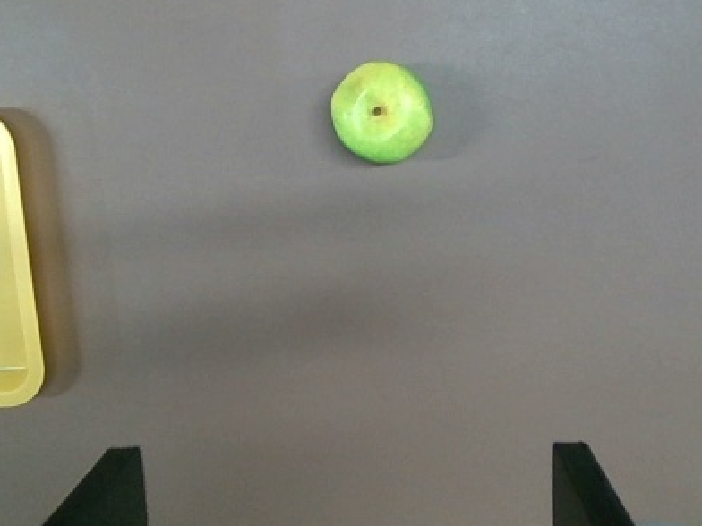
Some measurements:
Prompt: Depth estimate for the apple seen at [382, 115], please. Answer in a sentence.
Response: That's 51.5 cm.

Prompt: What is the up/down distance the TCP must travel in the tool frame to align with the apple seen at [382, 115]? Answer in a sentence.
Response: The apple seen at [382, 115] is 8.5 cm up.

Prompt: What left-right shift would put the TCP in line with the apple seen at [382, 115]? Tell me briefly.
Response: From here, 0.5 cm right.

